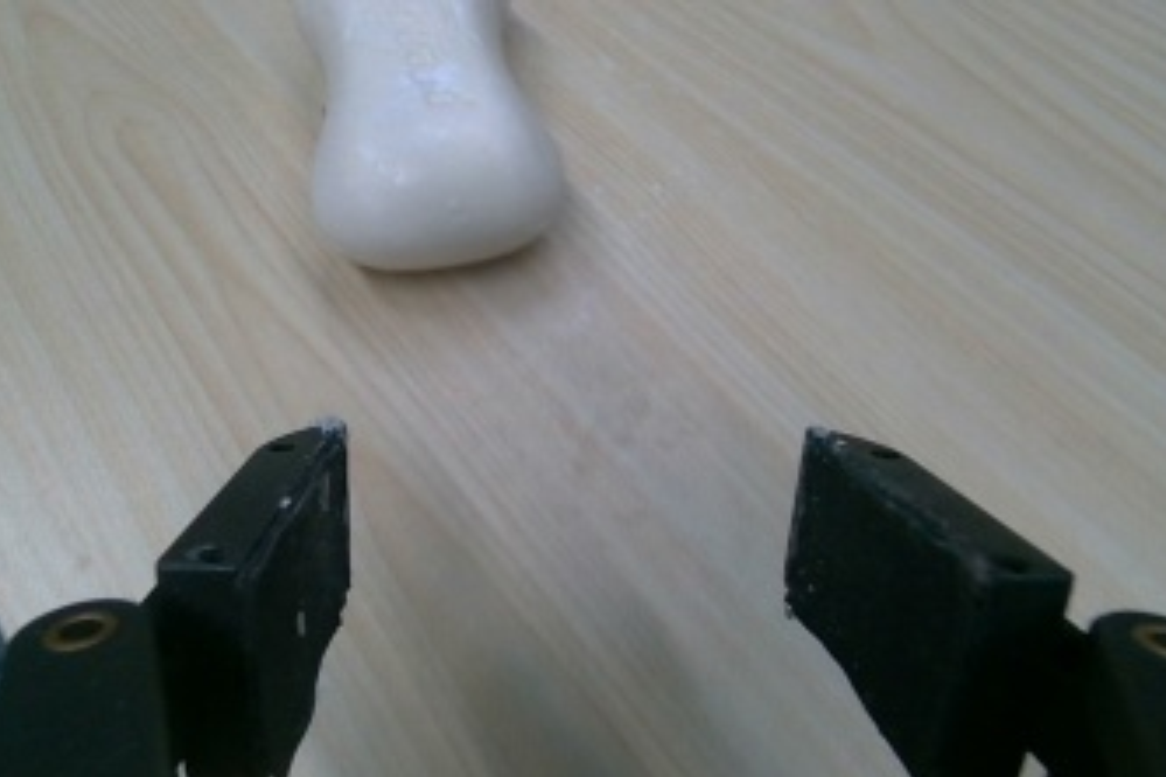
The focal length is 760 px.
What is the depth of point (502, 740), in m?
0.127
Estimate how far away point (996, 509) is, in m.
0.145
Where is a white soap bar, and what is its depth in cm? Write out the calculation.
Position in the image: (439, 173)
Opposite edges: (319, 138), (539, 121)
Size in pixels = √((539 - 319)² + (138 - 121)²) = 221 px
Real size ≈ 4.3 cm
Depth = focal length · real size / size in pixels = 760 · 4.3 / 221 = 14.8 cm
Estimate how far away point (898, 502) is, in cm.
7.6
